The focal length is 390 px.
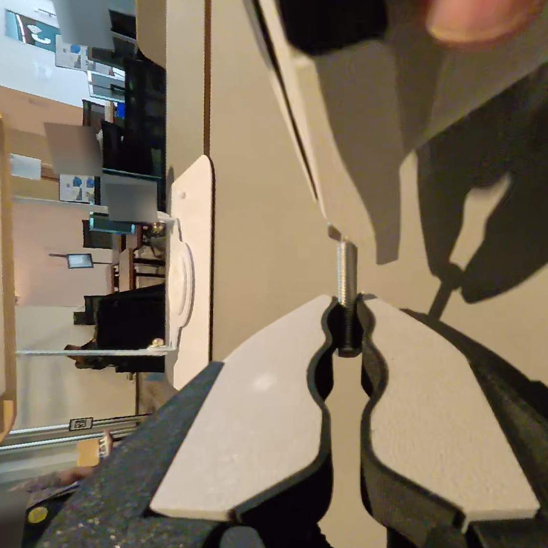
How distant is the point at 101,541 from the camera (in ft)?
0.196

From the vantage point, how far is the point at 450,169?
0.425 ft

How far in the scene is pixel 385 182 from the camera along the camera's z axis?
80 millimetres

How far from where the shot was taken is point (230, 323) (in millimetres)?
312

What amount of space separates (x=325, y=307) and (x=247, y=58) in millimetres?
244

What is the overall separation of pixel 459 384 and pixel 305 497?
4.3 cm

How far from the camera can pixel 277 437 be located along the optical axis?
0.243 feet

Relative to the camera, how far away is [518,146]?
0.107m

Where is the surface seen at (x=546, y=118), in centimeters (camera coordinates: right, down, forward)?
(7.4, -4.2, 10.0)

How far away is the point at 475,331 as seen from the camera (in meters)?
0.112

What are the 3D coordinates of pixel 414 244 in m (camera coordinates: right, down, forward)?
(0.053, -0.011, 0.141)

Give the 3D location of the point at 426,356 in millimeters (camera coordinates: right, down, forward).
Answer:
(39, 21, 92)

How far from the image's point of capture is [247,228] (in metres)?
0.288

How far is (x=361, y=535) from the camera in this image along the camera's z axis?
152 millimetres
